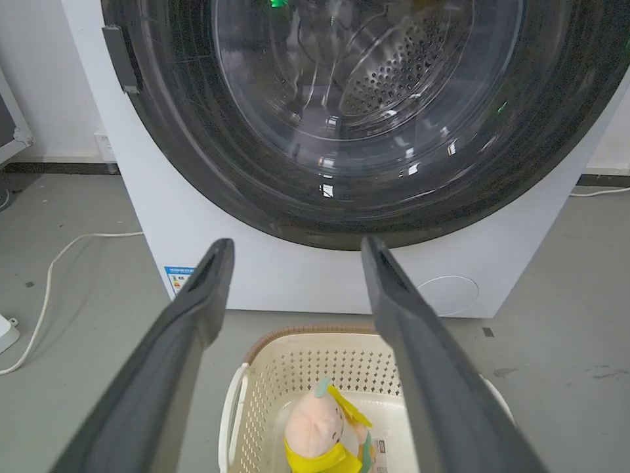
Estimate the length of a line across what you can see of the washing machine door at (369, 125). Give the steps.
Physical size ≈ 46.7 cm
Endpoints: (144, 125), (592, 125)
Apparent size = 592 − 144 = 448 px
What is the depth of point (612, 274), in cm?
71.2
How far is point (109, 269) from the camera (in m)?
0.74
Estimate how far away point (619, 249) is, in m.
0.77
